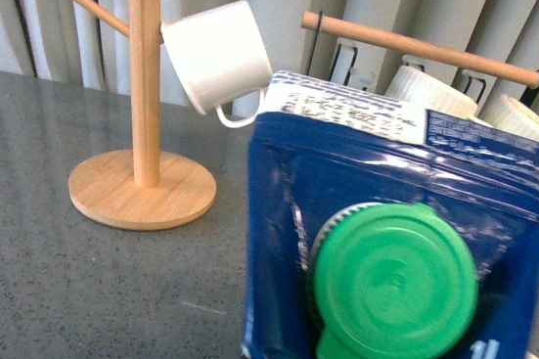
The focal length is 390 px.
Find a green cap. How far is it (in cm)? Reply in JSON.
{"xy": [393, 297], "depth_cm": 7.0}
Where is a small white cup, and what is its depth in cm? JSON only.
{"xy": [217, 59], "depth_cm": 28.4}
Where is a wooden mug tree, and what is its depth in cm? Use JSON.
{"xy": [145, 142], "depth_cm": 33.4}
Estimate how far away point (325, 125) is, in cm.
7.8
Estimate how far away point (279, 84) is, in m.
0.09
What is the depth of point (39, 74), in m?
0.53
